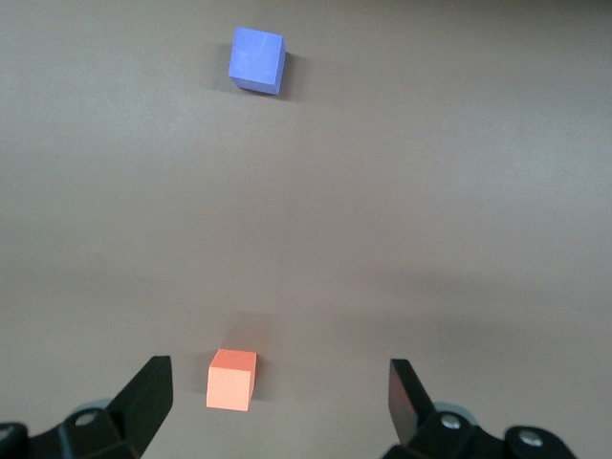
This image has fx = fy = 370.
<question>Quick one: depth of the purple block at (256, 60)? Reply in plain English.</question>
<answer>The distance from the camera to the purple block at (256, 60) is 45.8 cm.</answer>
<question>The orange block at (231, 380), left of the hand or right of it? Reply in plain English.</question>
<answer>With the gripper as reference, the orange block at (231, 380) sits to the left.</answer>
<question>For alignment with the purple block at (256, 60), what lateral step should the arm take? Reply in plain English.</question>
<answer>Taken left-right from the claw, the purple block at (256, 60) is located 5.0 cm to the left.</answer>
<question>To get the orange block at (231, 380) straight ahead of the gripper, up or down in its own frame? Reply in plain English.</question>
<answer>To aim directly at the orange block at (231, 380), the end effector must shift, in its own frame, down.</answer>
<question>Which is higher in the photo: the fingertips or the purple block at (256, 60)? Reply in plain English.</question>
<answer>The purple block at (256, 60) is higher in the photo.</answer>
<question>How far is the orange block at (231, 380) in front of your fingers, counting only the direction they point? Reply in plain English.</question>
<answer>The axial distance from the jaws to the orange block at (231, 380) is 34.3 cm.</answer>
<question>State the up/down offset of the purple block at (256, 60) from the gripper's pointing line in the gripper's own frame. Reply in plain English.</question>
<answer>Relative to where the jaws point in the wrist view, the purple block at (256, 60) is 23.6 cm up.</answer>
